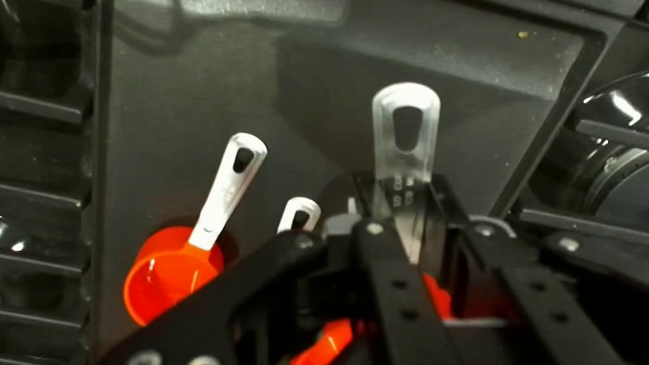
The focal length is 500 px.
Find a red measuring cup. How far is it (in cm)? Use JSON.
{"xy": [158, 273], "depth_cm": 30.5}
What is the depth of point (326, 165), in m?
0.273
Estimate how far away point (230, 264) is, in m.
0.317
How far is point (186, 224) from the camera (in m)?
0.298
